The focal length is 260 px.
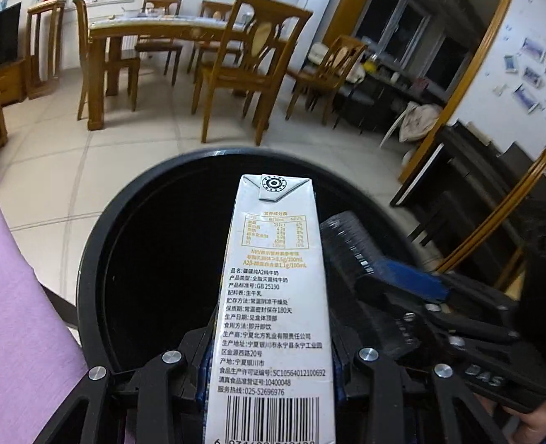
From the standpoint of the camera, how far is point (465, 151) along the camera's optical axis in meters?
1.150

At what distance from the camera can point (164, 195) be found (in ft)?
0.614

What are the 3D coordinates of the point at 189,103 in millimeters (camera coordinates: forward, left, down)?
(1968, 707, -1040)

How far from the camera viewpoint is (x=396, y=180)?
2201 mm

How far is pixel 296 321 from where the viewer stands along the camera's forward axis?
0.081 metres

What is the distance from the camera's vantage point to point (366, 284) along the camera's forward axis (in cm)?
12.5

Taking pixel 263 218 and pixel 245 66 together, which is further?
pixel 245 66

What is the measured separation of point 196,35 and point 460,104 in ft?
6.118

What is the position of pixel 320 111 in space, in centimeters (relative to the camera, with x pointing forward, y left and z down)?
(279.8, -55.9, -131.4)

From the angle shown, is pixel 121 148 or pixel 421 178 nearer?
pixel 121 148

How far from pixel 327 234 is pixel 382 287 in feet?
0.152

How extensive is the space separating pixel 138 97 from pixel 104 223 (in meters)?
2.309

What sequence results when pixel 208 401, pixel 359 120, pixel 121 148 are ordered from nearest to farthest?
pixel 208 401 → pixel 121 148 → pixel 359 120

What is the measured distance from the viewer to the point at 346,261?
13.9 centimetres

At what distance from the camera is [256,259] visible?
9.8 cm

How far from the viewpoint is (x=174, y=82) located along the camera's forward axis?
2.190m

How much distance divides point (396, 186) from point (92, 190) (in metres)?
2.276

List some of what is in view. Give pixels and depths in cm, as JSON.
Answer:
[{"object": "round black plastic trash bin", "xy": [98, 267], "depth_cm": 11.5}, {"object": "tall white milk carton", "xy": [274, 300], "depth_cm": 8.6}, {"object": "pale tiled floor", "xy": [69, 168], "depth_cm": 109.9}]
